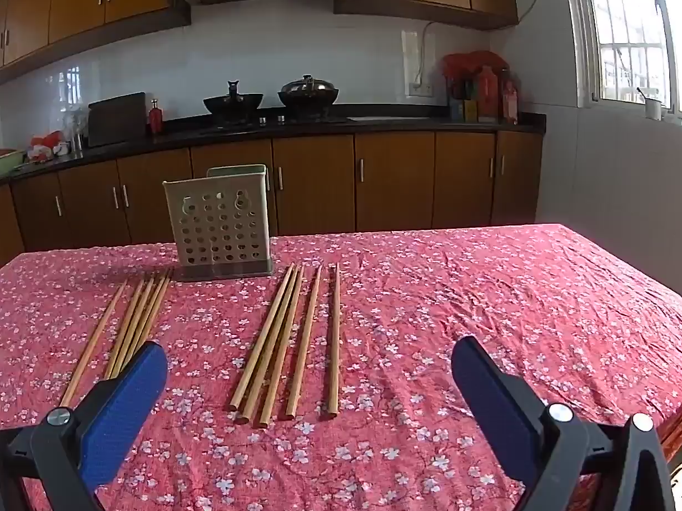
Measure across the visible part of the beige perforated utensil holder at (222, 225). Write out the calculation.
Physical size ~ 12.9 cm
Edges: (172, 227), (268, 218)
Apparent size = sqrt((268 - 172)**2 + (227 - 218)**2) = 96 px
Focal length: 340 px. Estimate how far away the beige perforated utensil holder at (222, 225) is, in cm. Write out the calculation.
Depth = focal length * physical size / apparent size = 340 * 12.9 / 96 = 45.7 cm
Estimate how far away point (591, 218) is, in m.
1.335
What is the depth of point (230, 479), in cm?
18.8
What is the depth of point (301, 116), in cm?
170.7
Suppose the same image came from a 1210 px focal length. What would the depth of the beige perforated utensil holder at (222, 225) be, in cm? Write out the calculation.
Depth = focal length * physical size / apparent size = 1210 * 12.9 / 96 = 162.6 cm
